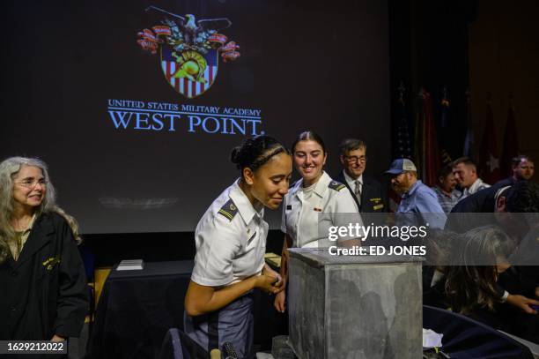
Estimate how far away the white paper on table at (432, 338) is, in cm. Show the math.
Edge pixels: (422, 336), (443, 336)
Actual span ≈ 5.7 cm
Apparent span = 443 - 422 = 21 px
Focal length ≈ 360 px
Distance = focal length * actual span / apparent span = 360 * 5.7 / 21 = 97.7 cm
